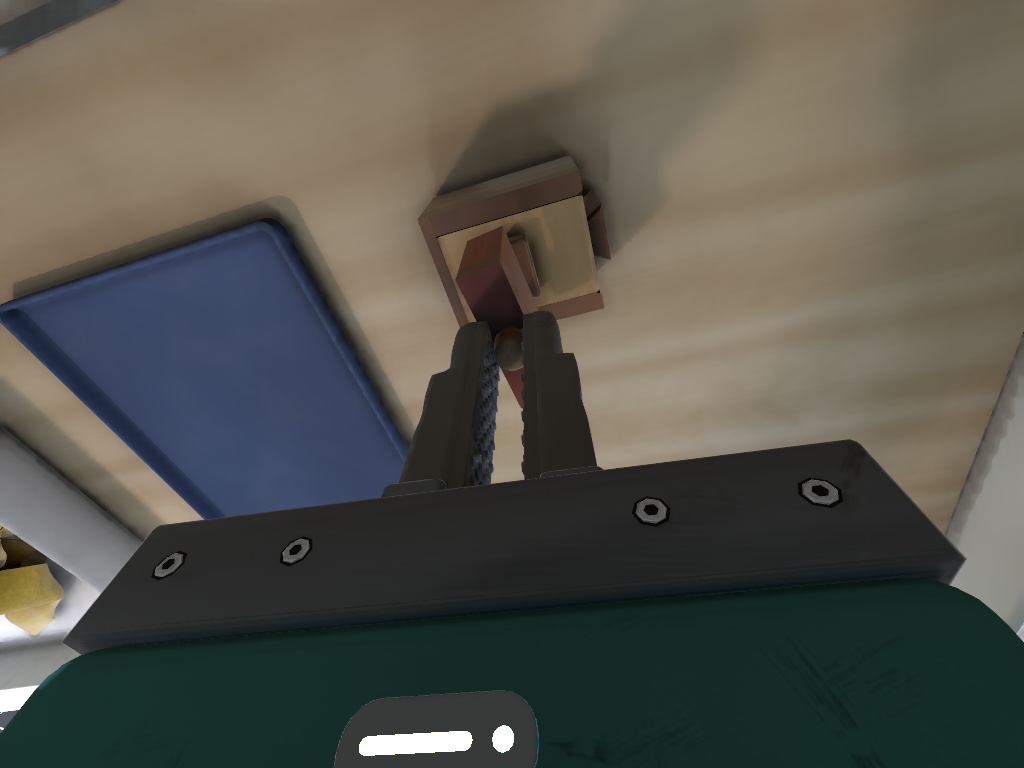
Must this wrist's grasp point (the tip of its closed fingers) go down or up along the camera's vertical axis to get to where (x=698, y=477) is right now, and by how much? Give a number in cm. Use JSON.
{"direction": "down", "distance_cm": 2.7}

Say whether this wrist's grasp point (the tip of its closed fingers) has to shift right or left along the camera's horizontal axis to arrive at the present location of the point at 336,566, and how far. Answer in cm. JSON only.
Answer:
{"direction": "left", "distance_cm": 2.4}

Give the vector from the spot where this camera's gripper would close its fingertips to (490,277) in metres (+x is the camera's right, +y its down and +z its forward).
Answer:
(-0.006, -0.020, -0.009)

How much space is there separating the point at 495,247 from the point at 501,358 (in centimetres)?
4.0

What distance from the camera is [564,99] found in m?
0.206

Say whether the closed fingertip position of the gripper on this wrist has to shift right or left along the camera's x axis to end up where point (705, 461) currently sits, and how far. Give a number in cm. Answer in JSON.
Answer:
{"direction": "right", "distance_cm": 2.8}

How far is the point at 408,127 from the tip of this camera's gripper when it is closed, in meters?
0.135

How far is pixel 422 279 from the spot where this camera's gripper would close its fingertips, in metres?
0.126

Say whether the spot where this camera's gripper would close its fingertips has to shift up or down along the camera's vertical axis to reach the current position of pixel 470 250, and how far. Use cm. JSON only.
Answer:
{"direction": "up", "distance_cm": 3.5}

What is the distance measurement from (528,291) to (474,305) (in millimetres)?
43

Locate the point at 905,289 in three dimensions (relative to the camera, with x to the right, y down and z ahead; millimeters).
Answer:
(226, -54, 255)

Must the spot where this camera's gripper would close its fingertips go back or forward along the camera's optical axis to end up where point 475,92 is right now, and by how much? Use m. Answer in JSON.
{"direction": "forward", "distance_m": 0.053}

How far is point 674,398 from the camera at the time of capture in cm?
30.2

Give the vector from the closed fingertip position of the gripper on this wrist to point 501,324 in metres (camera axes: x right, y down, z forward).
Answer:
(-0.003, -0.006, 0.000)

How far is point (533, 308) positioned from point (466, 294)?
4.2 cm

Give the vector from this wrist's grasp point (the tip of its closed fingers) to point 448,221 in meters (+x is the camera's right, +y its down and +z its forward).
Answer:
(-0.027, -0.057, 0.043)

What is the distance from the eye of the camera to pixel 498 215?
19.4 centimetres

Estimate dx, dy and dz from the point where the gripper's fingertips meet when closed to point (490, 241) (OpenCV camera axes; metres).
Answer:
(-0.007, -0.038, 0.012)

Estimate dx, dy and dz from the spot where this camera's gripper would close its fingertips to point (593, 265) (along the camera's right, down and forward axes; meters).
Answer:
(0.038, -0.041, 0.054)

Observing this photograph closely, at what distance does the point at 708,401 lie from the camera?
30.3cm
